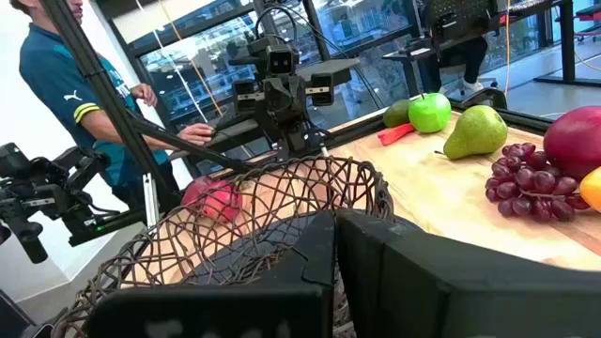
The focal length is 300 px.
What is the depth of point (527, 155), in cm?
35.6
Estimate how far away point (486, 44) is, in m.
2.626
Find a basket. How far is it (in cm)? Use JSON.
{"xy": [218, 242], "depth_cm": 49.5}
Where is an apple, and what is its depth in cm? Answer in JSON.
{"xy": [430, 106], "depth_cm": 59.7}
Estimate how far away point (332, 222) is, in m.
0.095
